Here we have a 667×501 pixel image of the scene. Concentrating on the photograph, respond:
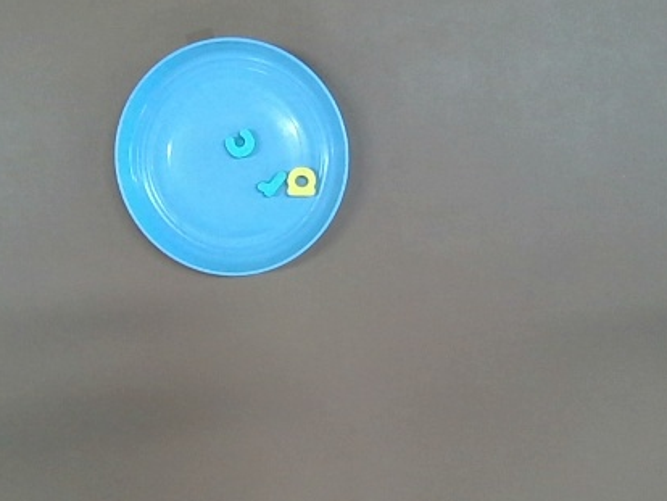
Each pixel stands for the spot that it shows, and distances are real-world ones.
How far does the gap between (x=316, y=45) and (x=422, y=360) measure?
29.5cm

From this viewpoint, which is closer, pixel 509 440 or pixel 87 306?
pixel 87 306

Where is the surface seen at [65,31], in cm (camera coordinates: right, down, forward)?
(-23.1, -18.9, 52.9)

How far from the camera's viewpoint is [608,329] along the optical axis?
0.589 meters

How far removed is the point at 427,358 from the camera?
583 millimetres

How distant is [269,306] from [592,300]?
0.293 metres

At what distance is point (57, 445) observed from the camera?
57.6cm

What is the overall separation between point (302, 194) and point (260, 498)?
0.979ft

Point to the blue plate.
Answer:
(181, 200)

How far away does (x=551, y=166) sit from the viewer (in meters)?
0.566

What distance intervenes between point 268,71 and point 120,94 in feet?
0.431

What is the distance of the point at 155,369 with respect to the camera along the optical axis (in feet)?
1.874

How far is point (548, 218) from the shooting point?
22.52 inches

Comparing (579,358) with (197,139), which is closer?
(197,139)

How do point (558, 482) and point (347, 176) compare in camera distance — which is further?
point (558, 482)

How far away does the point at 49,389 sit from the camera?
56.8cm

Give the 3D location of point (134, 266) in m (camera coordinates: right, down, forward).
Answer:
(-0.182, 0.015, 0.558)

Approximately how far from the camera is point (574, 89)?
0.559m
